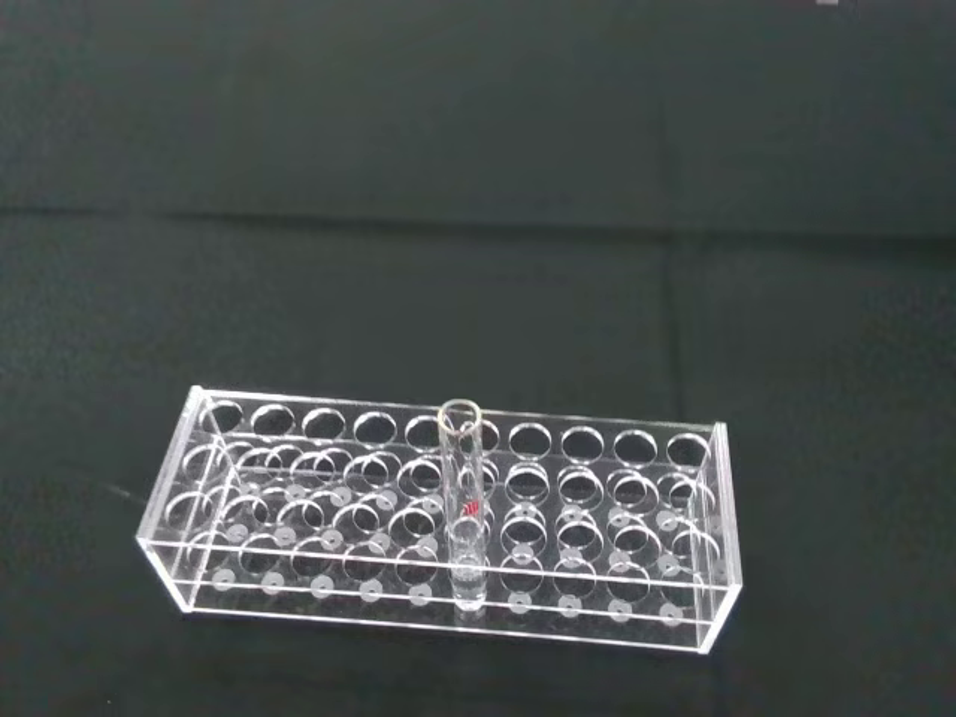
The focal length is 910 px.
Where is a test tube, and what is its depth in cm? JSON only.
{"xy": [459, 417], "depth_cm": 33.4}
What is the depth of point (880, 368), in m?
0.538
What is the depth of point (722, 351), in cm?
54.4
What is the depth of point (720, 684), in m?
0.419
